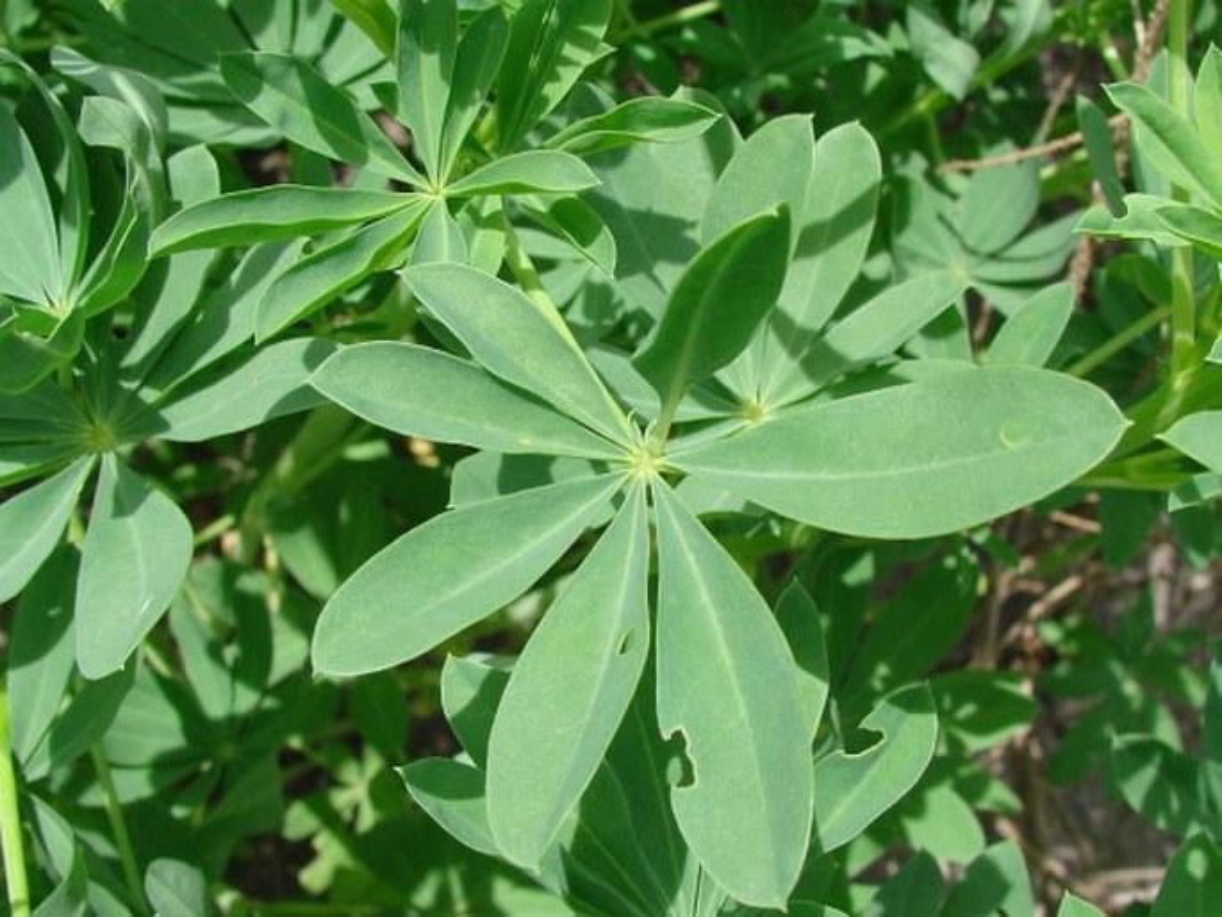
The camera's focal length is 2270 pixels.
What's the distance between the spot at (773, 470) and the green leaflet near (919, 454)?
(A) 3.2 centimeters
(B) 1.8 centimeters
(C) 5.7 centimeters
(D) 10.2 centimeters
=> B
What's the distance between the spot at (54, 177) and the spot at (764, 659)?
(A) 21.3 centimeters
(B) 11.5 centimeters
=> B
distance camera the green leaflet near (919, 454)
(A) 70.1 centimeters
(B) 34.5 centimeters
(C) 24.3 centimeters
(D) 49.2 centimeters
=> C
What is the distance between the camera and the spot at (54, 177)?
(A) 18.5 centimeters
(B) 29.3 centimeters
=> B
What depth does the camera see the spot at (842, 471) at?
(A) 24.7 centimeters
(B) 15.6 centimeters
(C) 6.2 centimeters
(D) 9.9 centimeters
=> A
